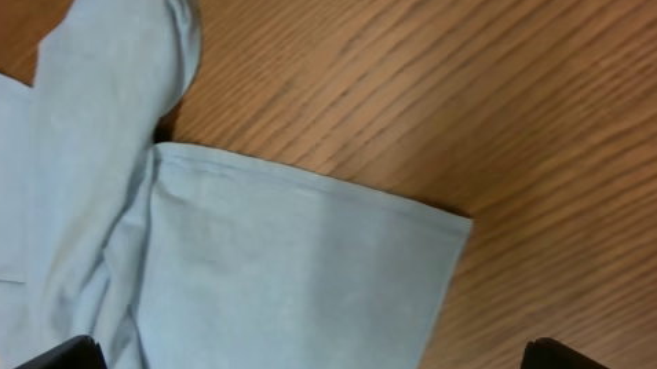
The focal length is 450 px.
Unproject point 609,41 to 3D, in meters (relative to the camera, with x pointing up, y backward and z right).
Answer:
(0.073, -0.234, 0.143)

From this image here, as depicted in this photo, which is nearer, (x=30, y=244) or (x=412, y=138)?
(x=412, y=138)

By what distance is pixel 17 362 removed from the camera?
321mm

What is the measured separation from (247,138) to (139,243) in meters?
0.096

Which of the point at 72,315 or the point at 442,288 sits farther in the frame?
the point at 72,315

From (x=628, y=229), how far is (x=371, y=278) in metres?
0.141

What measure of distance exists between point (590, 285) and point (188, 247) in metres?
0.238

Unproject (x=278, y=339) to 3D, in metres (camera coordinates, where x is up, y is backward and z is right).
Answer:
(-0.100, -0.283, -0.032)

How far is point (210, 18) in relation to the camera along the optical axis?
268 mm

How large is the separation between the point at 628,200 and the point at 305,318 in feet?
0.633

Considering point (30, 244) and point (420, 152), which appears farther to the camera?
point (30, 244)

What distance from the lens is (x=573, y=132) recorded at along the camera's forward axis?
0.791 ft

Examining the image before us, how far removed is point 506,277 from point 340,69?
0.495ft

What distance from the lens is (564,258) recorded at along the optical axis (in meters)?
0.249

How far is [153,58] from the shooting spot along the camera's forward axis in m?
0.257

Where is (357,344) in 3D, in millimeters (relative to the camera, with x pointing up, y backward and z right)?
(-100, -274, 18)

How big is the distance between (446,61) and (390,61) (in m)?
0.030

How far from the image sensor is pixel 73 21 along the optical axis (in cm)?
27.4

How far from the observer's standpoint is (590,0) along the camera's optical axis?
0.233 m

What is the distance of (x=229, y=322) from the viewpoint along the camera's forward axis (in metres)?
0.288

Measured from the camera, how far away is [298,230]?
0.895ft
